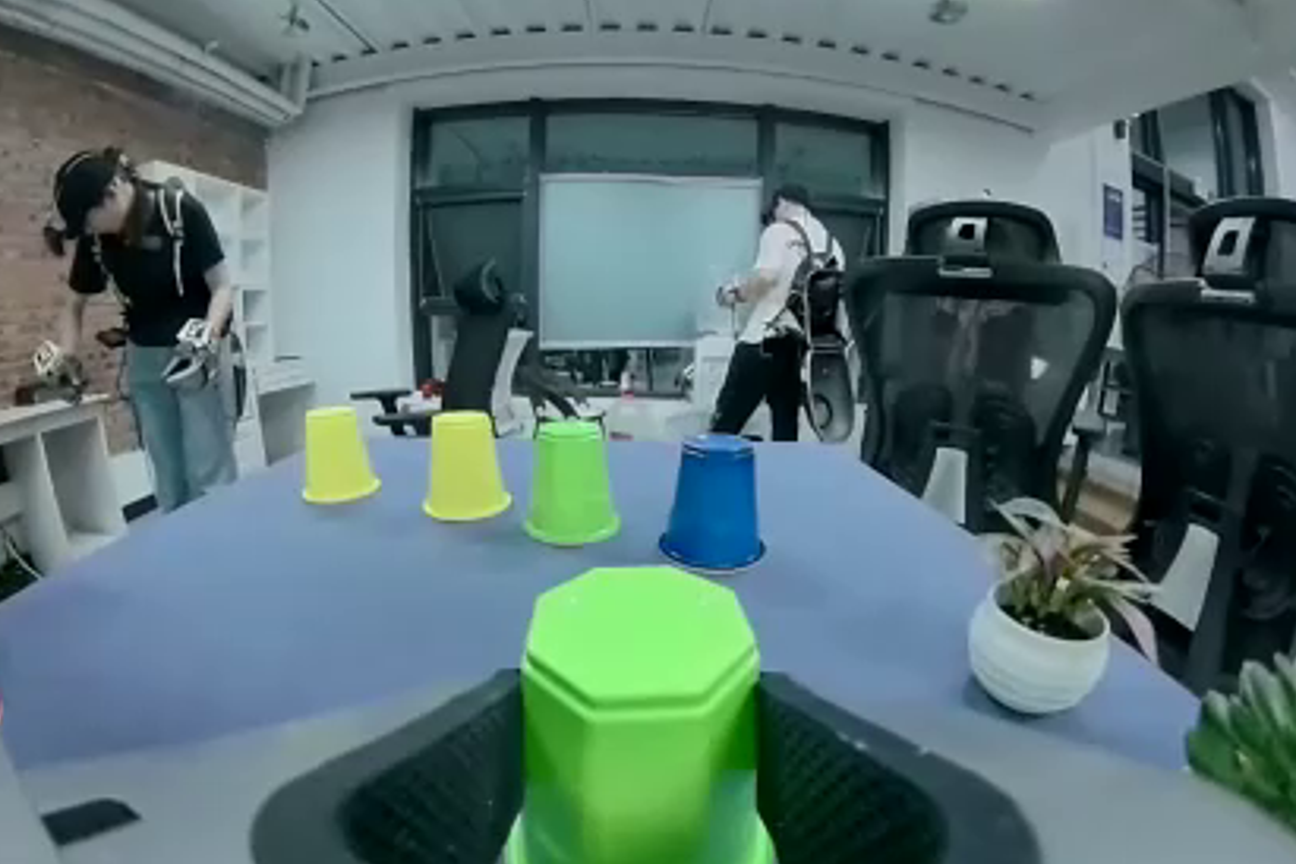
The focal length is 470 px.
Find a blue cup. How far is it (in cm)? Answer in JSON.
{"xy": [714, 518], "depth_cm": 30.1}
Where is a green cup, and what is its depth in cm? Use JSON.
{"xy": [638, 846], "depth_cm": 8.1}
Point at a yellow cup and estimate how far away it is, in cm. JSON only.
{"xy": [468, 493], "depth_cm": 36.7}
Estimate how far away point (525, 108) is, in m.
3.053
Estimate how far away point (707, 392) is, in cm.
297.1
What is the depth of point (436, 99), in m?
2.872
